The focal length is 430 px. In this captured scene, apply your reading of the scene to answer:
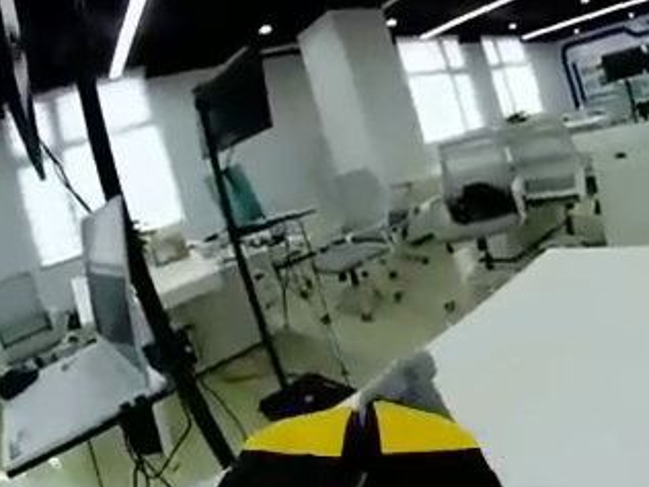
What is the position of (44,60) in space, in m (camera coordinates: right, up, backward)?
(-2.883, 1.773, -3.460)

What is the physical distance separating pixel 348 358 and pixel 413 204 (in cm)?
157.5

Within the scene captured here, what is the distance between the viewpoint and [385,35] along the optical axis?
4408mm

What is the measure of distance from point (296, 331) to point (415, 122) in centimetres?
269.7

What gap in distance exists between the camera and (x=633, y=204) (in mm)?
2072

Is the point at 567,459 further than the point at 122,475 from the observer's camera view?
No

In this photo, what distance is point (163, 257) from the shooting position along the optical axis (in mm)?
2776

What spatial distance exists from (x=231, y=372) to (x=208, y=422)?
7.130 ft

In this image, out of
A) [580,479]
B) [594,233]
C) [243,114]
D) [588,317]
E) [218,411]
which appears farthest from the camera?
[594,233]

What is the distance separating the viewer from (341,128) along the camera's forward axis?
14.437 ft

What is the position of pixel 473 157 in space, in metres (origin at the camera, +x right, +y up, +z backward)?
(0.976, 0.561, -2.708)

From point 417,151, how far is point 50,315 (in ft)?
12.74

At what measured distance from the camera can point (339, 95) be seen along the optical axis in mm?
4279

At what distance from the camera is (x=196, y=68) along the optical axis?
4.86 metres

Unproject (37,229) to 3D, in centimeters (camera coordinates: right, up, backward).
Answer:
(-298.5, 9.3, -382.5)

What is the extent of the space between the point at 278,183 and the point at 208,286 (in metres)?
3.03

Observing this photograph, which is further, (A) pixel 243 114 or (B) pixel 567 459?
(A) pixel 243 114

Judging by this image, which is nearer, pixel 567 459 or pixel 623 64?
pixel 567 459

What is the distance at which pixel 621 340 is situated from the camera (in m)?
0.49

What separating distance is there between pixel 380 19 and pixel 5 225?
183.35 inches

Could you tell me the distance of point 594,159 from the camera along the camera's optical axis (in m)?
2.23

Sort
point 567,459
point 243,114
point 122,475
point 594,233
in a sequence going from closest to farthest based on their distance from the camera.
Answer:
point 567,459, point 243,114, point 122,475, point 594,233

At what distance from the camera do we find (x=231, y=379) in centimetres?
270.5
